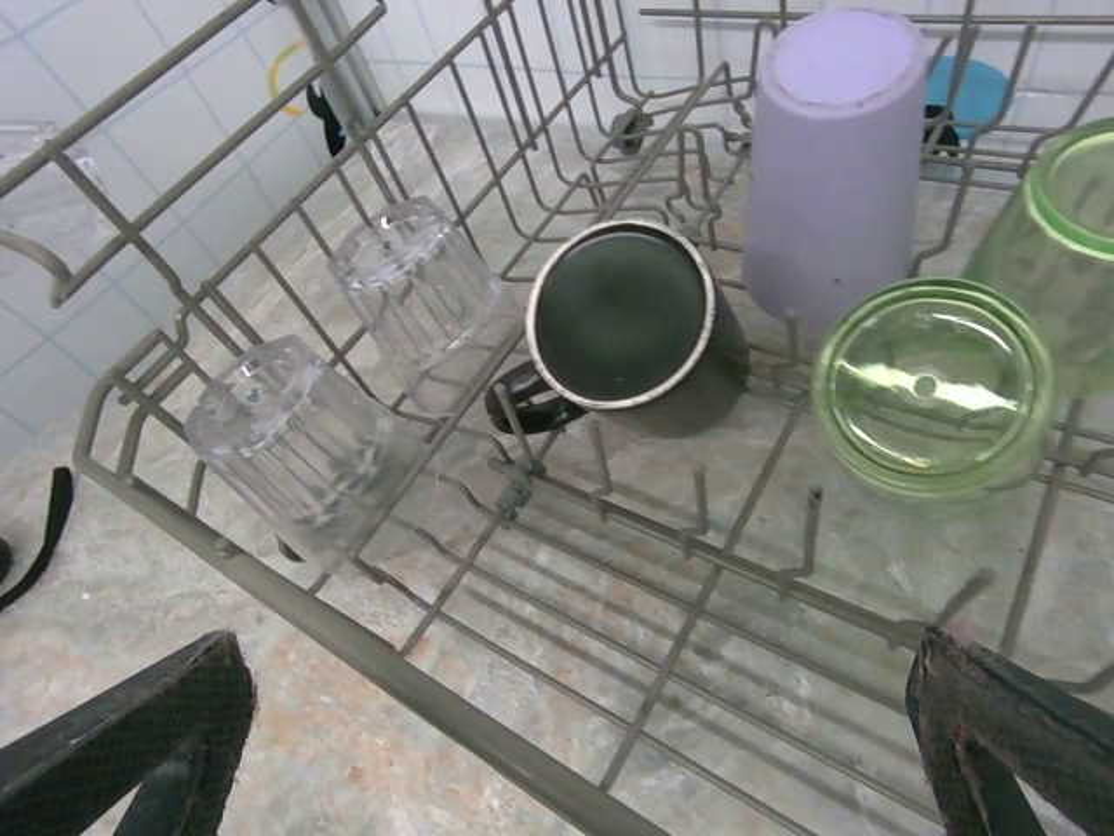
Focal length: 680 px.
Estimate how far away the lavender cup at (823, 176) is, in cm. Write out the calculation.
Physical span: about 6.9 cm
Edge pixels: (750, 170), (918, 185)
Span in pixels = sqrt((918 - 750)^2 + (185 - 170)^2) = 169 px
Depth = focal length * physical span / span in pixels = 680 * 6.9 / 169 = 27.8 cm
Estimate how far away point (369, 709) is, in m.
0.332
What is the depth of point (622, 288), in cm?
27.7
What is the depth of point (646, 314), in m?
0.270
